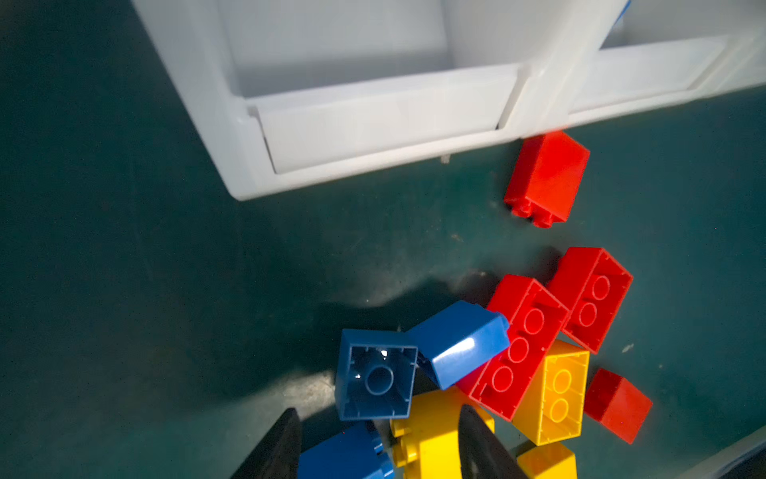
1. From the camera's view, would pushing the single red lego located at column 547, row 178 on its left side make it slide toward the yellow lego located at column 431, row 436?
No.
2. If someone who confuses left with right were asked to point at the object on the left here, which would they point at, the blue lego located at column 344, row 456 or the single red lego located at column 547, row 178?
The single red lego.
